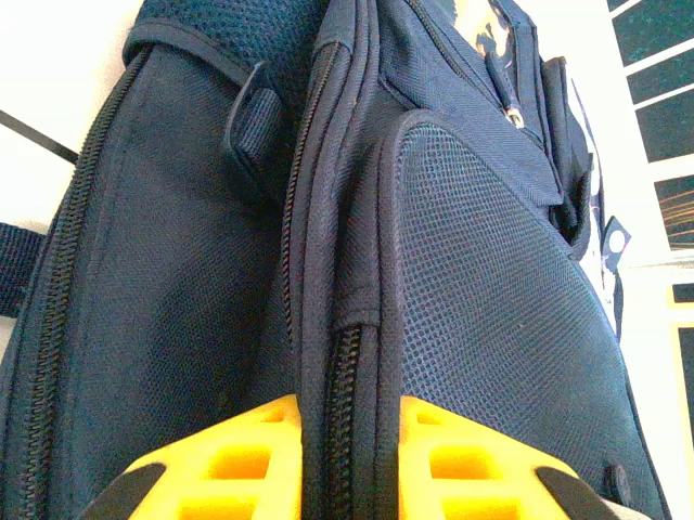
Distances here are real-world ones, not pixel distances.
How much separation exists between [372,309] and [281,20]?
11.3 cm

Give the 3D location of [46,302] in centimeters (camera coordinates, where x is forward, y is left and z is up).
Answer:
(10.8, 7.6, -1.0)

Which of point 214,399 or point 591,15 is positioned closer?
point 214,399

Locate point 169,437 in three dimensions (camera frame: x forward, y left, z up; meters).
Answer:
(0.120, 0.049, -0.049)

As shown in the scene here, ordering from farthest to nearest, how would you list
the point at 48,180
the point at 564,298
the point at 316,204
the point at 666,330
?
1. the point at 666,330
2. the point at 564,298
3. the point at 48,180
4. the point at 316,204

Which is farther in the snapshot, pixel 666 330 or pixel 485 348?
pixel 666 330

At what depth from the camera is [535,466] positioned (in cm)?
6.4

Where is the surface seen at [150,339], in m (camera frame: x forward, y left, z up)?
(0.123, 0.056, -0.022)

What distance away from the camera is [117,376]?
0.115m

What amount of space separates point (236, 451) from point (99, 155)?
9.6 cm

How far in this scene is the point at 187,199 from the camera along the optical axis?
0.139m

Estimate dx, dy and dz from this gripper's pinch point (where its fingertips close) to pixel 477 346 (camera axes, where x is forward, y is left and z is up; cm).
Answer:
(4.0, -4.0, 0.8)

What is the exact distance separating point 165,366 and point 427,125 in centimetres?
10.4

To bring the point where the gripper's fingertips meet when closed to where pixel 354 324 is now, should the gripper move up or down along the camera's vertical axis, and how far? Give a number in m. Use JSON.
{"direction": "up", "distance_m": 0.022}

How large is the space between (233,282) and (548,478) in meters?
0.106

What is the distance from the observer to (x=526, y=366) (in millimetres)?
155

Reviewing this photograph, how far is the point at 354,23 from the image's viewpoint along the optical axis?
0.120m

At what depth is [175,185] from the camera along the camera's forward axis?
137 millimetres

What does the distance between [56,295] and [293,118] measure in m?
0.088

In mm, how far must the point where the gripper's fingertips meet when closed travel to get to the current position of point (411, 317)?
30

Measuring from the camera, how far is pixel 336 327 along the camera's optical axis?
0.086 m

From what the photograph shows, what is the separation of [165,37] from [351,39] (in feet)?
0.215

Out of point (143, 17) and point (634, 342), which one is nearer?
point (143, 17)

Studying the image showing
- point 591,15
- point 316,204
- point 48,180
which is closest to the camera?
point 316,204

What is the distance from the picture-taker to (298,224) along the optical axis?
0.313 ft

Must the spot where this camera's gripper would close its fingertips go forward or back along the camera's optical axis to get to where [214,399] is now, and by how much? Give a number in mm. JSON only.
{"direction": "forward", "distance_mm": 37}

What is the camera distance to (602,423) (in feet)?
0.638
